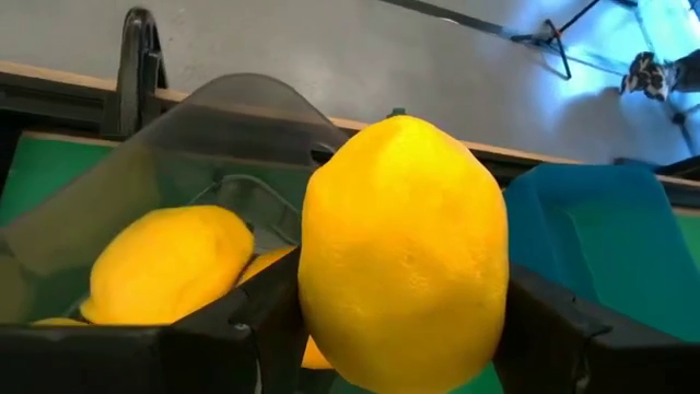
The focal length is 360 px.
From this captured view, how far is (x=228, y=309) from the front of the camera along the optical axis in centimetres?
6.6

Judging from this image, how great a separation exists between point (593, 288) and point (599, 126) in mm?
1960

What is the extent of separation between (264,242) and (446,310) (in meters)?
0.140

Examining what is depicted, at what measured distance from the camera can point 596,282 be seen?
0.284 metres

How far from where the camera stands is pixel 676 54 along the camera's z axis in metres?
2.429

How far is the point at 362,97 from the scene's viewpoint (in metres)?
1.327

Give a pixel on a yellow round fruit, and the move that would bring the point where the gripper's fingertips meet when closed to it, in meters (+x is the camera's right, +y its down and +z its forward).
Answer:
(405,252), offset (0.000, -0.009, -0.038)

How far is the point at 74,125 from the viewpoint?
0.590 feet

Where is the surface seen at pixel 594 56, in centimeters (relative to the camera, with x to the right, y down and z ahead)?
(142.3, -84.9, 206.1)

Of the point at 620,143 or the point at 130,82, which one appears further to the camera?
the point at 620,143

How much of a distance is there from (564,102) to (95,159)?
208.8 cm

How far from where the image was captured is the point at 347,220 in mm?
73

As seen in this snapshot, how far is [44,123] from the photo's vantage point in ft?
0.578

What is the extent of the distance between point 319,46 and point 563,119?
1.258 metres

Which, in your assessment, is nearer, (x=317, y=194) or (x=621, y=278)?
(x=317, y=194)

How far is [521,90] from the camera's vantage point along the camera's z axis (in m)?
1.705

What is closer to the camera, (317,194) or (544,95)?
(317,194)

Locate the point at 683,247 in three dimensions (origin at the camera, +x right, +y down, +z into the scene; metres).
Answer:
(0.228, 0.033, 0.242)
